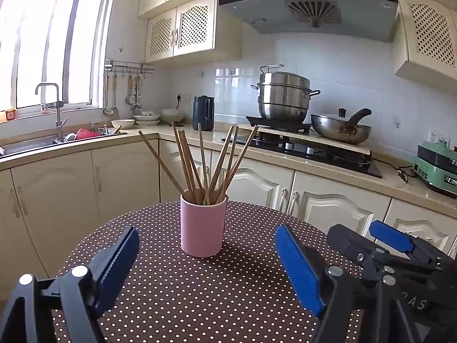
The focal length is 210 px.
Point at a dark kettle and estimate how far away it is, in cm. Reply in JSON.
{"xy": [204, 113], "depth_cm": 131.0}
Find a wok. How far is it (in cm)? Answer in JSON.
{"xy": [340, 128], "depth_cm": 73.0}
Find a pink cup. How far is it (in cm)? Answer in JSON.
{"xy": [203, 238], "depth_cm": 35.6}
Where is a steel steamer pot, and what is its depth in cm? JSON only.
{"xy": [284, 98], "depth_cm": 90.8}
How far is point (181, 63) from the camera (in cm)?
158.7
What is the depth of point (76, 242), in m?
0.92
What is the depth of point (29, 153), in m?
0.68
